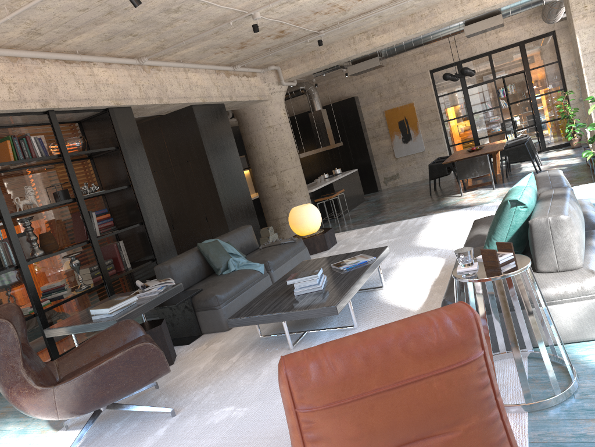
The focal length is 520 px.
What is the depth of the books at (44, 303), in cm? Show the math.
Opposite edges: (22, 312), (49, 300)
Real span ≈ 31.8 cm
Span in pixels = sqrt((49 - 22)^2 + (312 - 300)^2) = 30 px
Distance from the camera = focal length * real span / span in pixels = 520 * 31.8 / 30 = 551.2 cm
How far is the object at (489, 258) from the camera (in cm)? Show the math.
Opposite edges: (457, 266), (515, 257)
Real span ≈ 28.4 cm
Span in pixels = sqrt((515 - 457)^2 + (266 - 257)^2) = 59 px
Distance from the camera = focal length * real span / span in pixels = 520 * 28.4 / 59 = 250.3 cm
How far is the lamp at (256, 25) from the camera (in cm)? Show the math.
Opposite edges: (256, 12), (257, 32)
Real span ≈ 26.1 cm
Span in pixels = sqrt((257 - 256)^2 + (32 - 12)^2) = 20 px
Distance from the camera = focal length * real span / span in pixels = 520 * 26.1 / 20 = 678.6 cm
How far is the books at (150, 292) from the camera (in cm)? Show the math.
Opposite edges: (137, 297), (169, 285)
Real span ≈ 28.5 cm
Span in pixels = sqrt((169 - 137)^2 + (297 - 285)^2) = 34 px
Distance from the camera = focal length * real span / span in pixels = 520 * 28.5 / 34 = 435.9 cm
